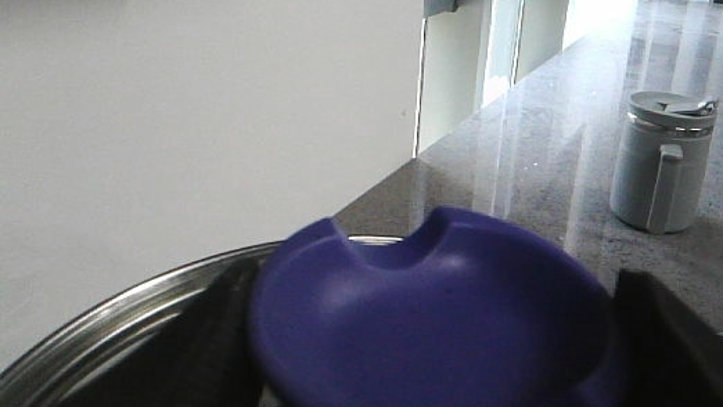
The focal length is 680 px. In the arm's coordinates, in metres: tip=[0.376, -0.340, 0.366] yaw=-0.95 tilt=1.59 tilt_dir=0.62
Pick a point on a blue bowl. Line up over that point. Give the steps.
Blue bowl: pixel (457, 350)
Where the gripper would land: (441, 312)
Offset right in the picture ≈ 0.002 m
Offset up in the picture ≈ -0.015 m
Picture right, in the arm's axes = (cos(yaw), sin(yaw)) = (cos(-0.95), sin(-0.95)) = (0.582, -0.813)
Picture up, in the arm's axes = (-sin(yaw), cos(yaw)) = (0.813, 0.582)
Move = offset right × picture right + offset up × picture up = 0.002 × (0.582, -0.813) + (-0.015) × (0.813, 0.582) = (-0.011, -0.010) m
New position = tip + move = (0.376, -0.340) + (-0.011, -0.010) = (0.365, -0.350) m
Distance to move = √((-0.011)² + (-0.010)²) = 0.015 m
Already lined up (within 0.02 m)? 0.015 < 0.02, so yes
